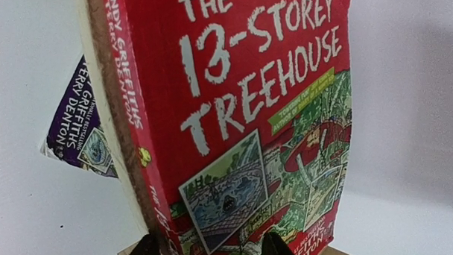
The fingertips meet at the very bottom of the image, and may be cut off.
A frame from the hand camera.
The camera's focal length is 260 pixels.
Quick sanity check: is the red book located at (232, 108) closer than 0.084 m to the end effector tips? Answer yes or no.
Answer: Yes
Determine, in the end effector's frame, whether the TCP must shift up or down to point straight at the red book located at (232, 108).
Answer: Up
